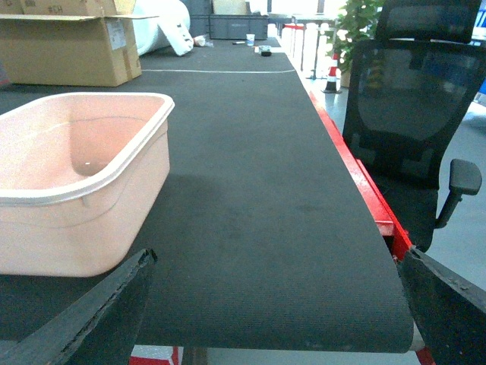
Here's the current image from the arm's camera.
(1) How far is it from the fingertips to the box at (83, 220)?
Options: 269 millimetres | 167 millimetres
Solution: 269 millimetres
